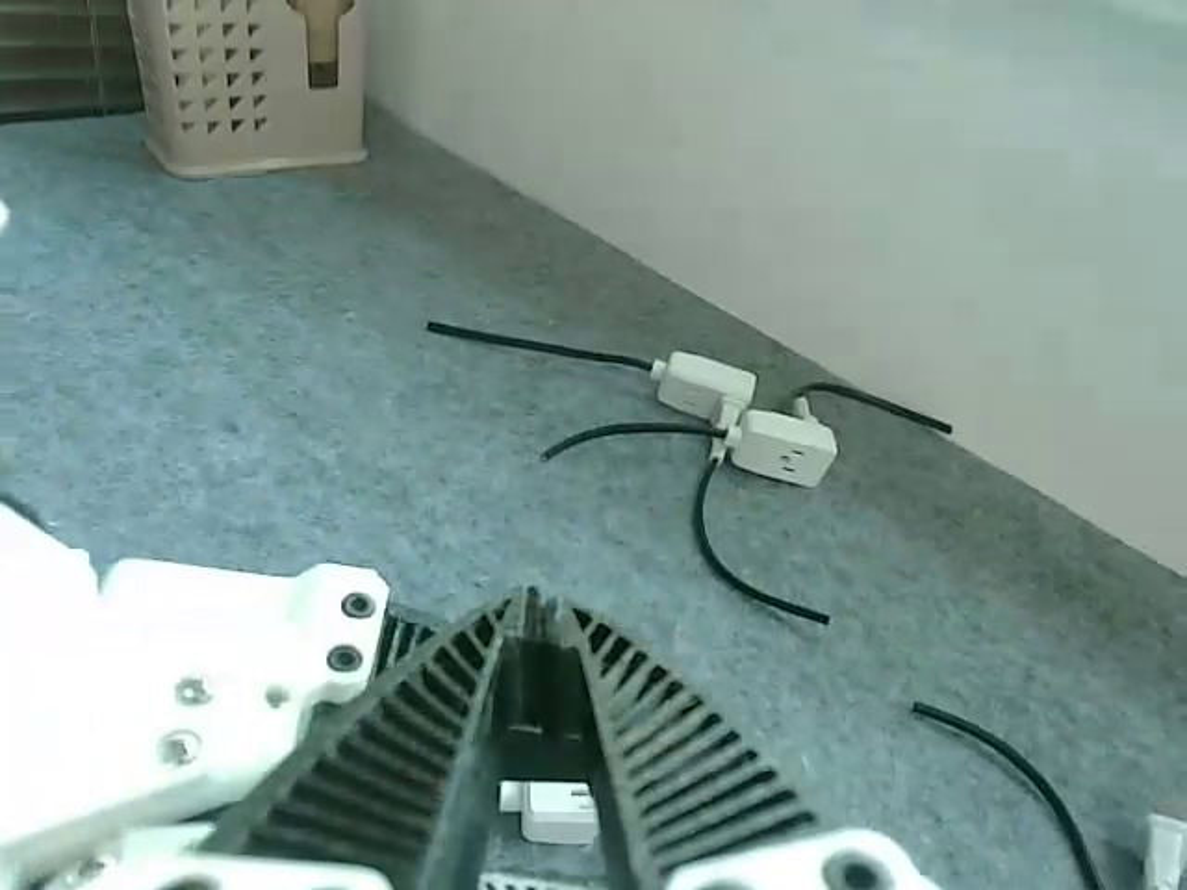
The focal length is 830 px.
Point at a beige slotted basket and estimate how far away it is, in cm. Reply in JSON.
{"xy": [251, 75], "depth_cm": 60.4}
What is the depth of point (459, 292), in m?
0.552
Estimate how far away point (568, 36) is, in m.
0.617
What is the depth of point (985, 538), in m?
0.464
